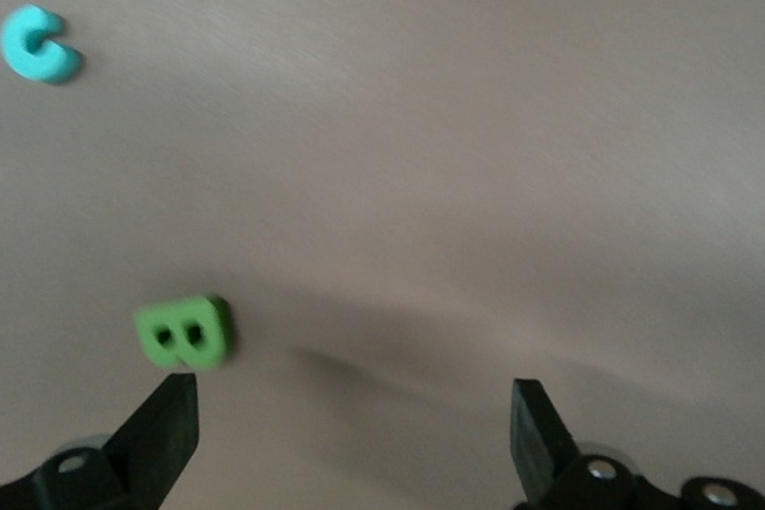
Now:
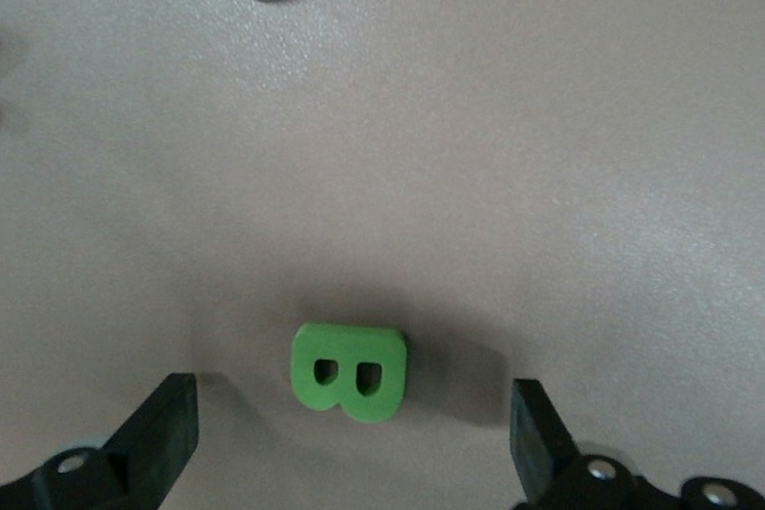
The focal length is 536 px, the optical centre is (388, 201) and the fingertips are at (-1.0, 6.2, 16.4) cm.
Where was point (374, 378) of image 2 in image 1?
[199, 332]
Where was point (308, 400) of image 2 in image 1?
[156, 359]
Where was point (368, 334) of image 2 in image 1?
[185, 302]
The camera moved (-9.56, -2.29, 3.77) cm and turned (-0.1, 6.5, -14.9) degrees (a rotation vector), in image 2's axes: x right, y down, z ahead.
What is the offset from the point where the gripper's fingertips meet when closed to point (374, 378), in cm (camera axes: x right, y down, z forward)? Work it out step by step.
Same point in image 1: (199, 332)
Lens distortion: small
Without the rotation = (199, 332) rotated by (0.1, -6.5, 14.9) degrees = (99, 274)
Disparity in x = 99 - 374 = -275 px
Pixels from centre = 99 - 388 = -289 px
Depth = (focal length × move right - pixels from centre × move ahead) / disparity = (536 × (-9.56) - (-289) × 3.77) / (-275) = (-5124.16 - (-1089.53)) / (-275) = -4034.63 / (-275) = 14.7 cm
Right of the camera = (x - centre x) × depth / focal length = (374 - 388) × 14.7 / 536 = -0.4 cm
Down from the camera = (y - centre y) × depth / focal length = (378 - 201) × 14.7 / 536 = 4.9 cm
From the fingertips = (right, down, depth) - fingertips = (-0.4, 4.9, 14.7) - (-1.0, 6.2, 16.4) = (0.6, -1.3, -1.7) cm
If I closed now, would that point be between the fingertips? maybe
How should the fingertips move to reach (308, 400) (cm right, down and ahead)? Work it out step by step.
Same point in image 1: (156, 359)
Lens distortion: small
Without the rotation = (156, 359) rotated by (0.1, -6.5, 14.9) degrees = (45, 291)
Disparity in x = 45 - 308 = -263 px
Pixels from centre = 45 - 388 = -343 px
Depth = (focal length × move right - pixels from centre × move ahead) / disparity = (536 × (-9.56) - (-343) × 3.77) / (-263) = (-5124.16 - (-1293.11)) / (-263) = -3831.05 / (-263) = 14.6 cm
Right of the camera = (x - centre x) × depth / focal length = (308 - 388) × 14.6 / 536 = -2.2 cm
Down from the camera = (y - centre y) × depth / focal length = (400 - 201) × 14.6 / 536 = 5.4 cm
From the fingertips = (right, down, depth) - fingertips = (-2.2, 5.4, 14.6) - (-1.0, 6.2, 16.4) = (-1.2, -0.8, -1.8) cm
If I closed now, would that point be between the fingertips? yes
